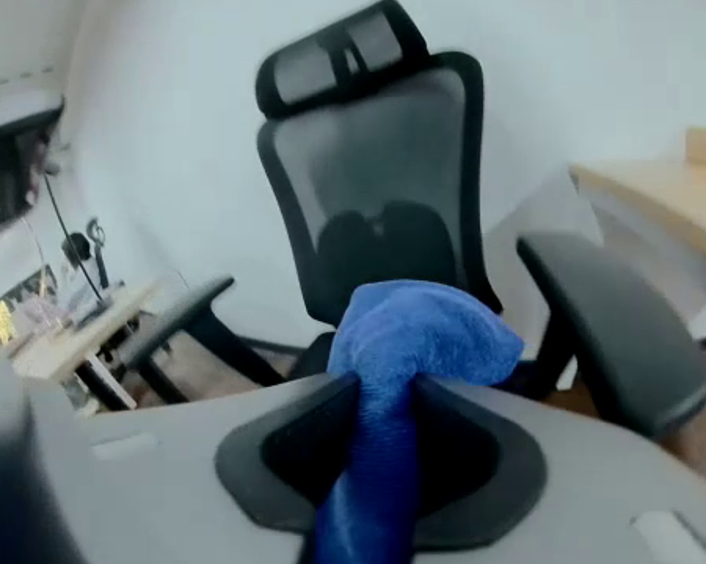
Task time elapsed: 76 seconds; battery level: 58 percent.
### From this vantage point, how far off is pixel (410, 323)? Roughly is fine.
11 centimeters

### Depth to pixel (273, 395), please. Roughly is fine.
8 centimeters

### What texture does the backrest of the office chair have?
The backrest has a see-through mesh texture.

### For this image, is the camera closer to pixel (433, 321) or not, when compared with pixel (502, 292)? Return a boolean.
true

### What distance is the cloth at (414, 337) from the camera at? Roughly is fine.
11 centimeters

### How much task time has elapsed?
76 seconds.

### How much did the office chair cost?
Can't tell from the photo.

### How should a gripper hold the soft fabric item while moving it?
Grip it firmly and lift clear of the chair.

